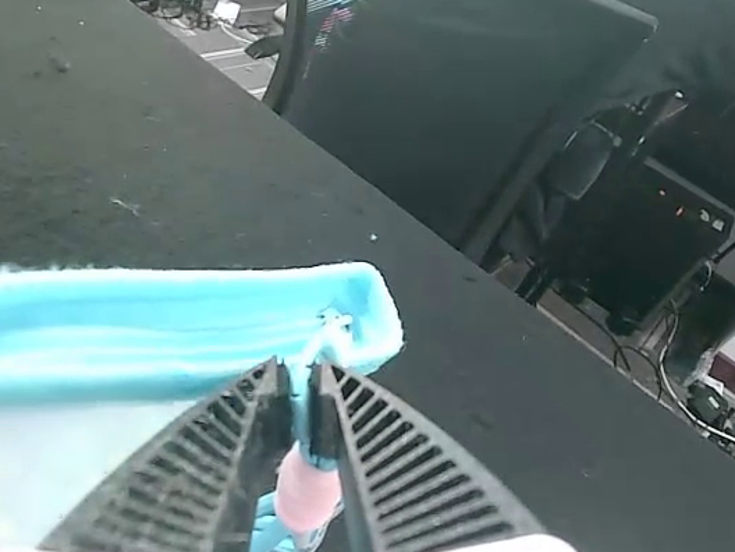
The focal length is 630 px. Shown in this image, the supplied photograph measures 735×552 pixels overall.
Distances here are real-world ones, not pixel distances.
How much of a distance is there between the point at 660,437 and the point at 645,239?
0.895 meters

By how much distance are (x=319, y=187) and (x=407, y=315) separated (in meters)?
0.134

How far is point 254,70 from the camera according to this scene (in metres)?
1.998

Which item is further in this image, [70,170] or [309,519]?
[70,170]

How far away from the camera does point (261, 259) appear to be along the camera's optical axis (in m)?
0.423

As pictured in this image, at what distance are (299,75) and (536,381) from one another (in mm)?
523

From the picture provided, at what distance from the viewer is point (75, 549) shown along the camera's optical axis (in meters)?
0.078

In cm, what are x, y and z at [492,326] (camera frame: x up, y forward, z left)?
(-3.5, 44.4, -8.7)

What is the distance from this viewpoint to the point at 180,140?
1.592 ft

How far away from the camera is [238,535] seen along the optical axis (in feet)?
0.320

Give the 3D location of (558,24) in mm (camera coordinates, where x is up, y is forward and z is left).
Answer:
(235, 597, -178)

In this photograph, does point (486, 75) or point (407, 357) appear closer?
point (407, 357)

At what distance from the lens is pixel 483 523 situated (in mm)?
89

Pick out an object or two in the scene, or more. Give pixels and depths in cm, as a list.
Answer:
- office chair [462, 92]: 67.4 cm

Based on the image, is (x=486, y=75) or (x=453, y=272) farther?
(x=486, y=75)

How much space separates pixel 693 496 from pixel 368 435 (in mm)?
365

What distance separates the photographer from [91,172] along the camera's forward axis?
1.422 feet

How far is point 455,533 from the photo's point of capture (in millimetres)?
88
